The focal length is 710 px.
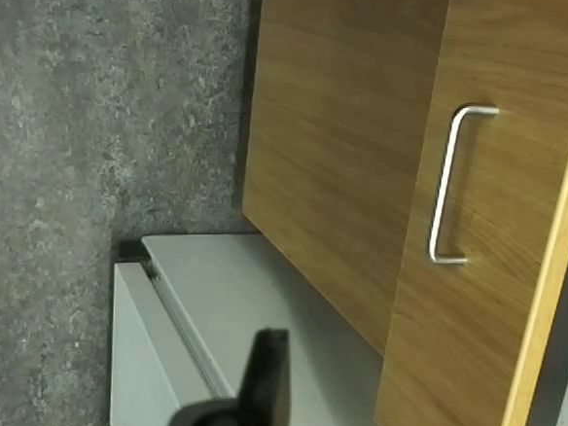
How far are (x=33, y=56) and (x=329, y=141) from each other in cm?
50.2

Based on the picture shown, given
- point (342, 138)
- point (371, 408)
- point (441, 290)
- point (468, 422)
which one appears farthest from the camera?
point (342, 138)

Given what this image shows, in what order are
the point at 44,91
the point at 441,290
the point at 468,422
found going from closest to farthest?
the point at 468,422 < the point at 441,290 < the point at 44,91

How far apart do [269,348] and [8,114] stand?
1047 millimetres

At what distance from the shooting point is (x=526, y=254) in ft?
1.397

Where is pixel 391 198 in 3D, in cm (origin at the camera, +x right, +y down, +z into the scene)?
(10.6, -1.4, 69.8)

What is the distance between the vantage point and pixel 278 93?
1.006 meters

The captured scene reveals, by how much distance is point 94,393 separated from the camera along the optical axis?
127.9 centimetres

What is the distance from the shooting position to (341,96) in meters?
0.807

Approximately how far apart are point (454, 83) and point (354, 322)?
346 mm

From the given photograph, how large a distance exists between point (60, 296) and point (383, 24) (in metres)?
0.751

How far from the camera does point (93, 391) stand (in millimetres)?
1277

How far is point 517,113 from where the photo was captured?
439 millimetres

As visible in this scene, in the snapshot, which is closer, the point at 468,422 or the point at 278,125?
the point at 468,422

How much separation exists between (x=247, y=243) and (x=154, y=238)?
15.4 cm

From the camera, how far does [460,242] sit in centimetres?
49.0

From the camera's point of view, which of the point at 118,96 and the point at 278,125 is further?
the point at 118,96

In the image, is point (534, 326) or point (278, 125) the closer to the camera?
point (534, 326)

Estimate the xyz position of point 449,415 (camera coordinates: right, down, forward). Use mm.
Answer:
(120, 147, 500)

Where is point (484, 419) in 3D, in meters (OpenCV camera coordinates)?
(0.135, 0.139, 0.463)

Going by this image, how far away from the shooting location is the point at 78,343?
124.1cm

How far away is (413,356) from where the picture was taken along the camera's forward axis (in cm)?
54.5

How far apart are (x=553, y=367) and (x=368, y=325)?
28.8 cm
